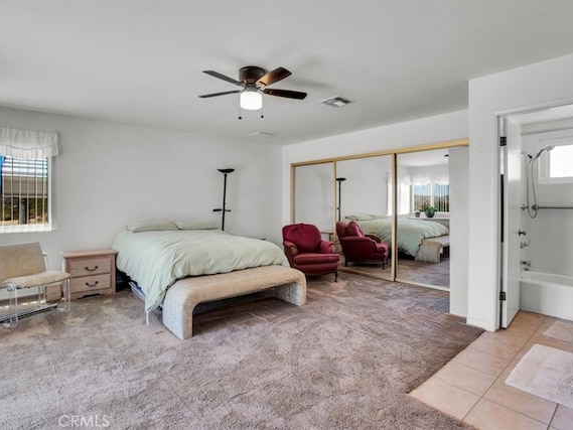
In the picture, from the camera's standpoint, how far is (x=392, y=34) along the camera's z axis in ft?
7.55

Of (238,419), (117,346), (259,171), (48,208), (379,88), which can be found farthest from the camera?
(259,171)

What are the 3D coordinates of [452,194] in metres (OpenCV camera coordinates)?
(1.89, -0.23, 3.62)

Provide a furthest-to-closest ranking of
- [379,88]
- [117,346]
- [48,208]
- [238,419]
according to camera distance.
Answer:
1. [48,208]
2. [379,88]
3. [117,346]
4. [238,419]

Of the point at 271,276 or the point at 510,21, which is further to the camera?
the point at 271,276

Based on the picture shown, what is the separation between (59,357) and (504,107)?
437 cm

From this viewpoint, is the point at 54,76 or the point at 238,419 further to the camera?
the point at 54,76

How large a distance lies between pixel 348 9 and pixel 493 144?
6.37ft

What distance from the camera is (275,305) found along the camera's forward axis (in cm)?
386

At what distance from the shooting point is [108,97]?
3.69 metres

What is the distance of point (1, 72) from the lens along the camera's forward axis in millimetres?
2964

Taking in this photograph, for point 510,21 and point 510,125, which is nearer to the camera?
point 510,21

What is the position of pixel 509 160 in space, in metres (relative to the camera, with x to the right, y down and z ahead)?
(2.16, -0.53, 3.08)

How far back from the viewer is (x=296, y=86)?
3.31m

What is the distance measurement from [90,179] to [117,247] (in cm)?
108

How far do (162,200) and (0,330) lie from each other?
272cm

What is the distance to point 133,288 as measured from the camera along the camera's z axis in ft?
13.8

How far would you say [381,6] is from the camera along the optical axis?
1968 mm

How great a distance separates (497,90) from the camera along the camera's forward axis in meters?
2.96

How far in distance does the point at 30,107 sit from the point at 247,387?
433cm

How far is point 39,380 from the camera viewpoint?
7.35ft

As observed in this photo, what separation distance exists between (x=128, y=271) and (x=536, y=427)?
4086mm

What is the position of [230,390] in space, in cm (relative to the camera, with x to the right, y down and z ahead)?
(-37, 116, 212)
